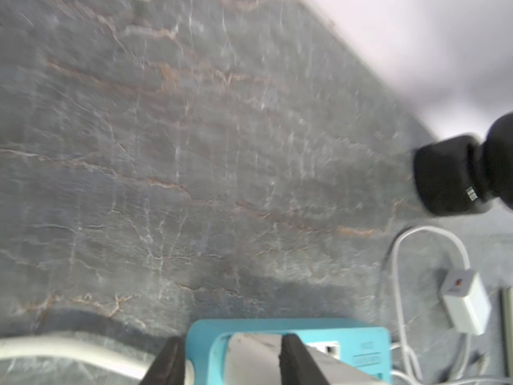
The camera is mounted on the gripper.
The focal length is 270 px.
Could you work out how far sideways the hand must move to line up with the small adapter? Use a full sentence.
The TCP must translate sideways to align with the small adapter, by 11 inches right.
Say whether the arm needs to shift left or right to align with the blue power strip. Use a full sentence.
Relative to my fingers, the blue power strip is on my right.
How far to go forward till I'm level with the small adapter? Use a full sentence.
Along where the gripper points, the separation between its tips and the small adapter is 6 inches.
